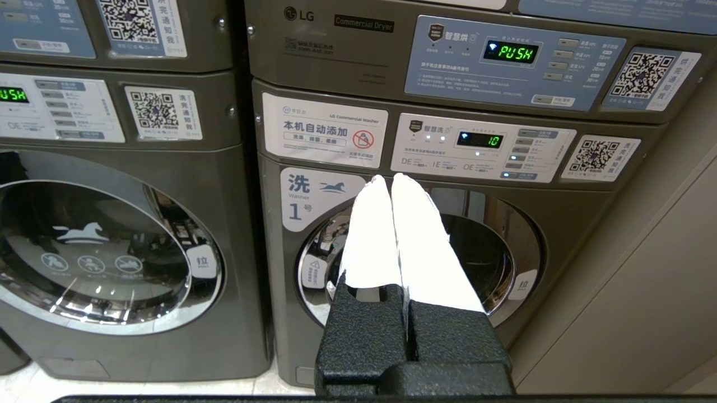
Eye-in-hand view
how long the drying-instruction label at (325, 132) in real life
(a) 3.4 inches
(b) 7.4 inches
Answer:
b
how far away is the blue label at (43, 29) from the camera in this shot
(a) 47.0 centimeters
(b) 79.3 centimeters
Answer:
a
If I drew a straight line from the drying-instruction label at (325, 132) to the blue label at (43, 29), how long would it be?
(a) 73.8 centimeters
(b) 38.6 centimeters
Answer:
b
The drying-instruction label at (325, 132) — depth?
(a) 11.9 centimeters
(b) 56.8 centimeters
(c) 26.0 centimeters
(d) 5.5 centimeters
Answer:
b
